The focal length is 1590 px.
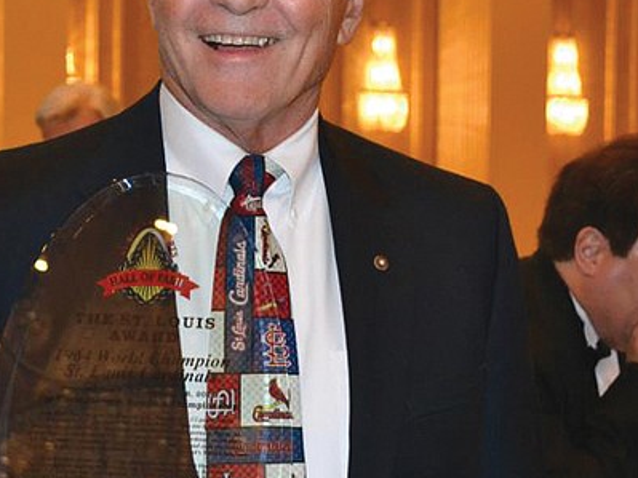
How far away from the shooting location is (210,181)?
1552mm

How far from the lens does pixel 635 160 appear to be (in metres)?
2.90

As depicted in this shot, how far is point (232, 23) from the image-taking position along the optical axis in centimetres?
150

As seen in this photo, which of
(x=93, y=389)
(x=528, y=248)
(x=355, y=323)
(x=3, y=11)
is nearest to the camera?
(x=93, y=389)

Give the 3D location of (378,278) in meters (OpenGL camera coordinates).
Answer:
(0.06, -0.04, -1.59)

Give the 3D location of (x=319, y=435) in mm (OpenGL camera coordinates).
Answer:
(0, -187, -1521)

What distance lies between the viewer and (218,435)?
130cm

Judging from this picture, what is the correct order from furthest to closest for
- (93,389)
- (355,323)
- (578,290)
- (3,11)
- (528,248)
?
1. (528,248)
2. (3,11)
3. (578,290)
4. (355,323)
5. (93,389)

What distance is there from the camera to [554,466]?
2.39 metres

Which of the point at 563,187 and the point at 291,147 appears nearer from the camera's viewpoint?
the point at 291,147

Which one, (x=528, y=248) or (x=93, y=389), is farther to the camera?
(x=528, y=248)

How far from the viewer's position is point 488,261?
1.69m

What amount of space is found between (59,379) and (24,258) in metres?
0.22

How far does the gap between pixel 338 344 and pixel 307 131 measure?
0.23 meters

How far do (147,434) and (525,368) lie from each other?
55 centimetres

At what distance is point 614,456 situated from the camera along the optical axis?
2.42 metres

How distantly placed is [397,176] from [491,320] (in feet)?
0.62

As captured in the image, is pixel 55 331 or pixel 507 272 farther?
pixel 507 272

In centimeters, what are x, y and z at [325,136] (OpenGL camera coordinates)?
(1, 11, -169)

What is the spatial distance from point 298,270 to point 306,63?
21 cm

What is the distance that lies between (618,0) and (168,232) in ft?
36.0

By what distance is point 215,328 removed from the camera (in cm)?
132

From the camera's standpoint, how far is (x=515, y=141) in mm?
10837
